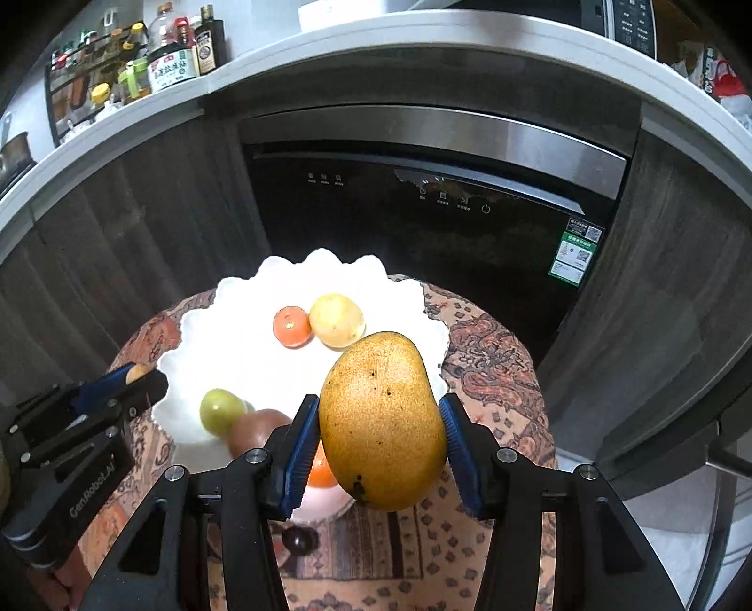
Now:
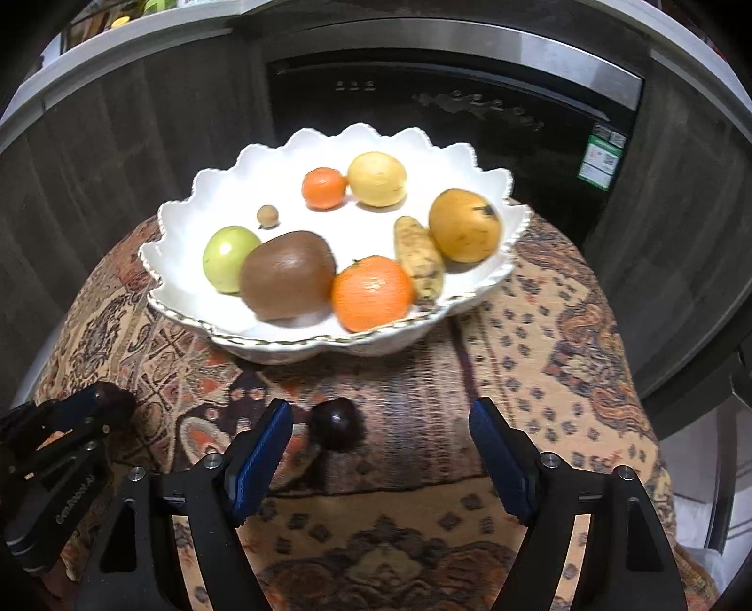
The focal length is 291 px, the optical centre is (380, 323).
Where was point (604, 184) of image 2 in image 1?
[576, 281]
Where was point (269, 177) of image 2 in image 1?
[244, 309]
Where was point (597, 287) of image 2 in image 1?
[541, 413]
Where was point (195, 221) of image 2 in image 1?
[188, 366]
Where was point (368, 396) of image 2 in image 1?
[322, 522]
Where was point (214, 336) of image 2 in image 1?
hidden
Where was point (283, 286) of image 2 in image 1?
hidden
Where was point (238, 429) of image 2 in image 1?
hidden
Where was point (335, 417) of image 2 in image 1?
[296, 542]
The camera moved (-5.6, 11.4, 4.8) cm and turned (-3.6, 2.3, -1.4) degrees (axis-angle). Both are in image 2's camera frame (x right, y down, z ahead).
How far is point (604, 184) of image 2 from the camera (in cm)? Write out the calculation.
Match in image 1: (576, 281)
Lens distortion: too large to triangulate
Depth ≈ 26.2 cm
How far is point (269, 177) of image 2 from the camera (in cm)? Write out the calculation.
Match in image 1: (244, 309)
Lens distortion: too large to triangulate
Depth ≈ 26.4 cm
